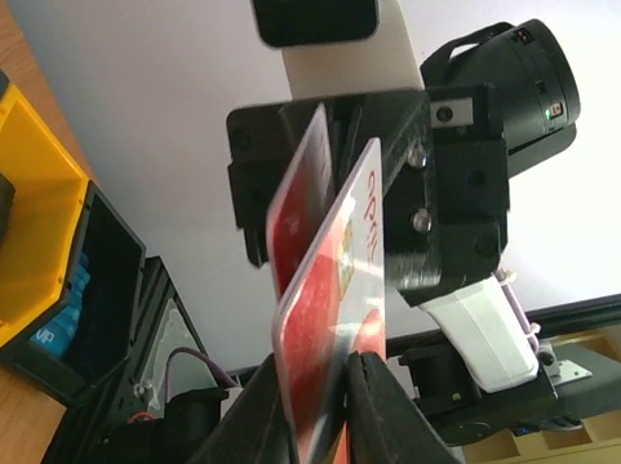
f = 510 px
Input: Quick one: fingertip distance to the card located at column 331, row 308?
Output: Approximately 0.8 in
